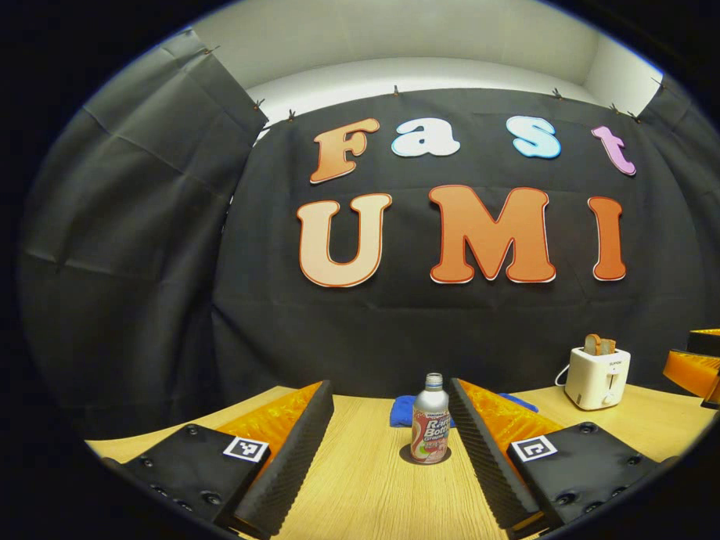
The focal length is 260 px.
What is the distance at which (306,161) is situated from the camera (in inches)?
37.73

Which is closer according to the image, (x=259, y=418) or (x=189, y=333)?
(x=259, y=418)

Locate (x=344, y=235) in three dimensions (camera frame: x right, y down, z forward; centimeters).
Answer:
(-4.9, -12.1, 77.6)

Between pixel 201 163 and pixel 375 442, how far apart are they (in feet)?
3.901

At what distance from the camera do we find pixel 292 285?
78.2cm

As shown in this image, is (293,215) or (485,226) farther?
(293,215)

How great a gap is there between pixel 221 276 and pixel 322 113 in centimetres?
101.7

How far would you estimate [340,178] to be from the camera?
86.3 centimetres

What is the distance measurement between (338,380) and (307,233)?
54.2 cm

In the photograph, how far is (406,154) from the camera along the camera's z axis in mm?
804

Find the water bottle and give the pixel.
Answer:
(430, 419)

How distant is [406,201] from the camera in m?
0.742

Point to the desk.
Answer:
(370,493)

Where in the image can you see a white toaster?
(598, 376)

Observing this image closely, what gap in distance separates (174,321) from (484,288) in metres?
0.937

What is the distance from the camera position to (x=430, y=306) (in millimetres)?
653

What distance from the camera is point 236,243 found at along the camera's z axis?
33.91 inches

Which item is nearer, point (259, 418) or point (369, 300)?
point (259, 418)

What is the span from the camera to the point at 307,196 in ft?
2.906

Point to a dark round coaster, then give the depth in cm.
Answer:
(407, 455), 33.6 cm

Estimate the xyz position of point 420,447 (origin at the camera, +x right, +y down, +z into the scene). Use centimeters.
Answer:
(8.8, 32.3, 29.7)
